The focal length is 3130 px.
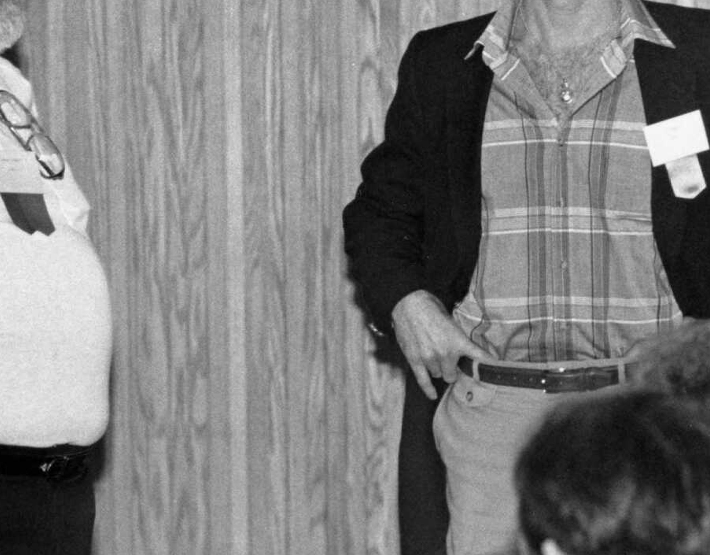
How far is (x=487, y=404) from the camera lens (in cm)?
602

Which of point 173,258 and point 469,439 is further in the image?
point 173,258

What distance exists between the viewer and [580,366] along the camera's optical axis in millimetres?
5882

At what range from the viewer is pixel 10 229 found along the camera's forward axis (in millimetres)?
5337

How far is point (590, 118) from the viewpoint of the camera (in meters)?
6.03

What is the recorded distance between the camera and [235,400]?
7520mm

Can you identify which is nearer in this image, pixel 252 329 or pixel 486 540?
pixel 486 540

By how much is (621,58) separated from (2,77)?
3.92ft

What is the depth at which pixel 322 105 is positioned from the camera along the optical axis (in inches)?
287

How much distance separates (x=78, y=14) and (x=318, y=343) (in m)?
0.99

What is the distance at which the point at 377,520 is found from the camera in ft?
24.4

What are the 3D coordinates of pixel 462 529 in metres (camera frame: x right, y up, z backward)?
(0.21, -0.50, -6.19)

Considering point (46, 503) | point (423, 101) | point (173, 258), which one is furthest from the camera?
point (173, 258)

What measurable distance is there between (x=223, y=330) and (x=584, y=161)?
1735 mm

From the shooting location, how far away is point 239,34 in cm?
738

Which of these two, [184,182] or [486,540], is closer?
[486,540]

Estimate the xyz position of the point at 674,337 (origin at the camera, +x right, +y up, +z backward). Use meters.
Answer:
(0.41, -0.08, -4.02)

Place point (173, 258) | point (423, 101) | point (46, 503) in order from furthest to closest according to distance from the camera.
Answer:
1. point (173, 258)
2. point (423, 101)
3. point (46, 503)

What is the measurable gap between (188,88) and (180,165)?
0.19 meters

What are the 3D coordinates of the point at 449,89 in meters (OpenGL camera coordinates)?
(0.19, 0.38, -6.30)

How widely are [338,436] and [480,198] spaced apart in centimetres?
140

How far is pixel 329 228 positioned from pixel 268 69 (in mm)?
402

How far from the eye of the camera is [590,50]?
20.1ft
